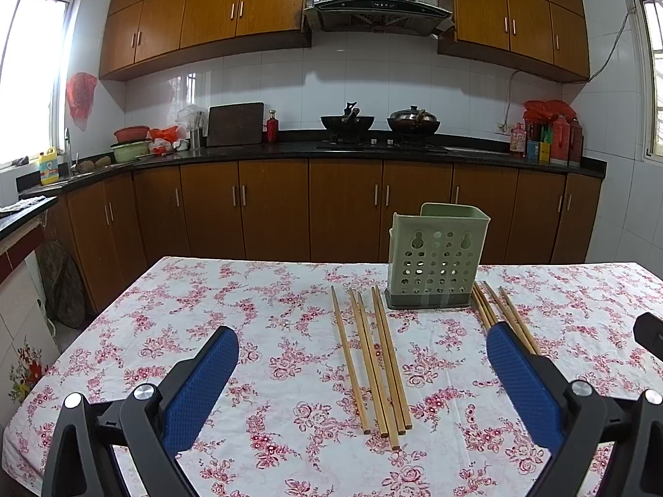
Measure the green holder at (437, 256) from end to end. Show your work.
True size ≈ 15.7 cm
Edges: (433, 309), (441, 203)
Apparent size = √((441 − 433)² + (309 − 203)²) = 106 px
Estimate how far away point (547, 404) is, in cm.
6.2
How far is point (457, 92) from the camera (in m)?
1.867
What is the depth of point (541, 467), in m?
0.173
